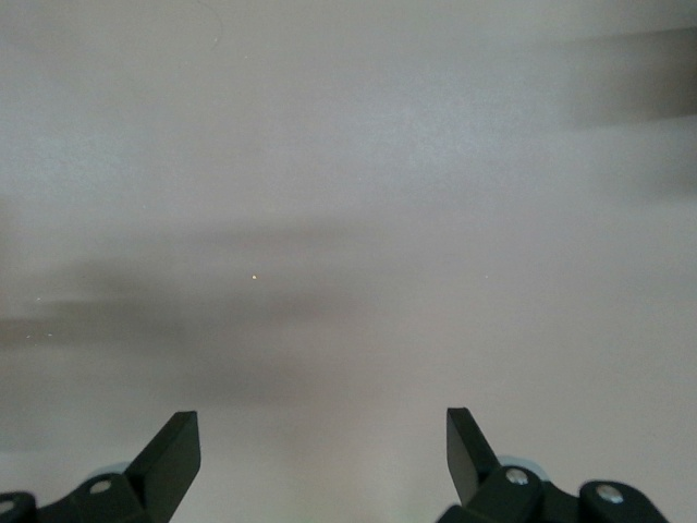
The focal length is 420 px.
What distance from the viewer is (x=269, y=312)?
23.12 inches

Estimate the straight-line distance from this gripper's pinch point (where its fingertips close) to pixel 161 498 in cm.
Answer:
6.2

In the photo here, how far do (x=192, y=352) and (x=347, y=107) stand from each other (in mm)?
402

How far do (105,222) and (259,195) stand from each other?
21.8cm

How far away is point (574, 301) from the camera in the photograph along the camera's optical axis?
56.7cm

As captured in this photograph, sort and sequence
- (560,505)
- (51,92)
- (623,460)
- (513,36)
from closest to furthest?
(560,505), (513,36), (51,92), (623,460)

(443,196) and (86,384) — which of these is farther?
(86,384)

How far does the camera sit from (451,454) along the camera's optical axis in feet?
0.494

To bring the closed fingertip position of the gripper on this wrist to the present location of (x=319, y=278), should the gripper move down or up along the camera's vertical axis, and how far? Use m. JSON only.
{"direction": "up", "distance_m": 0.039}

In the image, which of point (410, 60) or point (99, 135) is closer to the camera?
point (410, 60)

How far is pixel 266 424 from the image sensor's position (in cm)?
62.4

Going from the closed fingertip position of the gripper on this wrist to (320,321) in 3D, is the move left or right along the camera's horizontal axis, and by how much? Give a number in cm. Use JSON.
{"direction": "left", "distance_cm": 3.2}

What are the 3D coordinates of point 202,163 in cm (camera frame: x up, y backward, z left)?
(13.0, -54.9, 19.5)

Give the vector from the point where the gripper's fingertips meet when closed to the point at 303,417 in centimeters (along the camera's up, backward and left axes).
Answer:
(-16.8, -45.6, 6.0)

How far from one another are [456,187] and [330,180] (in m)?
0.163

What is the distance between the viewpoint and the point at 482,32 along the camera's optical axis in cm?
50.3

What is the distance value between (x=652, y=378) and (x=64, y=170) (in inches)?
33.64

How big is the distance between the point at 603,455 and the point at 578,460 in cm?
3.6

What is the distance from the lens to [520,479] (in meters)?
0.103

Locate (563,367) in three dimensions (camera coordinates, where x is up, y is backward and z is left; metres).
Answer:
(-0.147, -0.587, -0.298)

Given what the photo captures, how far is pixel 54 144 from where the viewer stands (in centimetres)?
55.0

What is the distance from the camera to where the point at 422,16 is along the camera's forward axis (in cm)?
50.2

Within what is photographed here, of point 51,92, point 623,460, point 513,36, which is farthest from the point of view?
point 623,460

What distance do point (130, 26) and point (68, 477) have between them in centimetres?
66.9

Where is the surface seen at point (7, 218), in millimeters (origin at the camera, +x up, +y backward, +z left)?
(61, -573, 472)

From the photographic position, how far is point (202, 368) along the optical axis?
60.9cm
